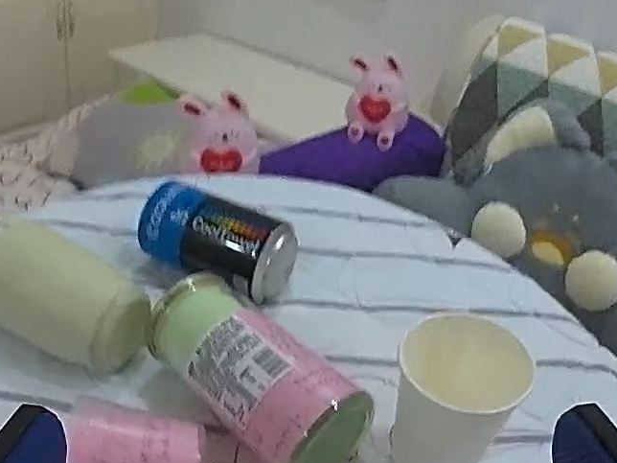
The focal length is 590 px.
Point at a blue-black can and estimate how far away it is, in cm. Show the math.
Position in the image: (218, 243)
Endpoints: (140, 213), (291, 270)
Apparent span = √((291 - 140)² + (270 - 213)²) = 161 px
True span ≈ 12.1 cm
Distance = focal length · true span / apparent span = 590 · 12.1 / 161 = 44.3 cm
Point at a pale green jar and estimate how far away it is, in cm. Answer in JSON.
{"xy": [60, 295], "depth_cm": 33.5}
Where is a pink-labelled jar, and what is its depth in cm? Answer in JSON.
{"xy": [262, 377], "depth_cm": 29.5}
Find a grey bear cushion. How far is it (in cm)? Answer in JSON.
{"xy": [578, 252], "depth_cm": 83.0}
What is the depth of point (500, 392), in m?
0.301
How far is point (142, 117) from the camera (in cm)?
131.5
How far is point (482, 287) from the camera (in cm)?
47.5
